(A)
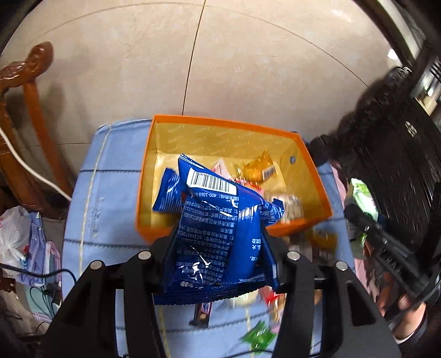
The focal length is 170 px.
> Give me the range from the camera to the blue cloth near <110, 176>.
12.4 inches
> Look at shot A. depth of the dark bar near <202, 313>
8.7 inches
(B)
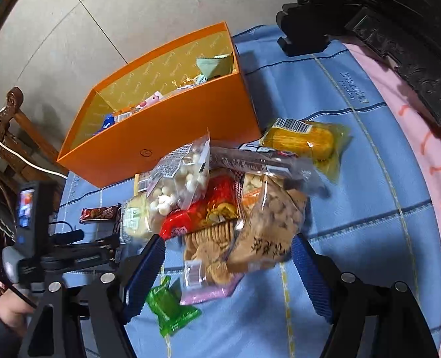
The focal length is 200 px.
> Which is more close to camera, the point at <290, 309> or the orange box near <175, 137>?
the point at <290, 309>
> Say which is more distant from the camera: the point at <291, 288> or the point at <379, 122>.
the point at <379, 122>
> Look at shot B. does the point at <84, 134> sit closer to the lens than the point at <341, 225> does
no
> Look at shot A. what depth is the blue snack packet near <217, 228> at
3.8 inches
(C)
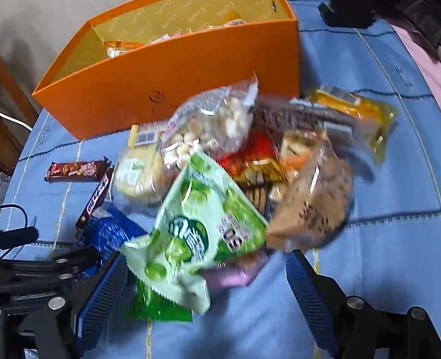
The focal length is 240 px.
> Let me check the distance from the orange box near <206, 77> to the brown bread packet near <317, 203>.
6.6 inches
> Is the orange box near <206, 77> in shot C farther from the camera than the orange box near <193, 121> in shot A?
no
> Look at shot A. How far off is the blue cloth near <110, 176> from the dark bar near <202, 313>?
12.9 inches
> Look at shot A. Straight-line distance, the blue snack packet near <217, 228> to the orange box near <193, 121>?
10.3 inches
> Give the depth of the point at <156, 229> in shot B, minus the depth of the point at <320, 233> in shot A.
-3.9 inches
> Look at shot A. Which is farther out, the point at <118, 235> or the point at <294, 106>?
the point at <294, 106>
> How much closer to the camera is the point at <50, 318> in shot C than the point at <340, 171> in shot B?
6.4 inches
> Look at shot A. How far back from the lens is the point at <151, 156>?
11.3 inches
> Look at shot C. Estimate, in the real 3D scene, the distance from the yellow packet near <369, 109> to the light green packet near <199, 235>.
8.2 inches
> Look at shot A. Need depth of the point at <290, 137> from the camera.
14.7 inches
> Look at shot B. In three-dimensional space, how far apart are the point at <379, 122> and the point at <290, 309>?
11.0 inches
